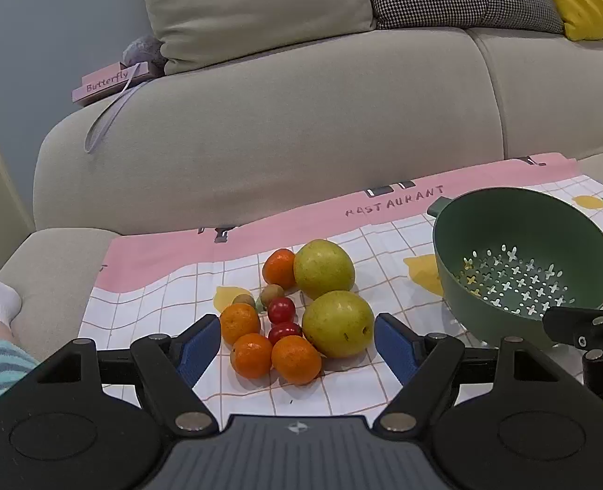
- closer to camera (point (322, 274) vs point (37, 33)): point (322, 274)
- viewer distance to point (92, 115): 55.6 centimetres
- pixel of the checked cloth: (341, 393)
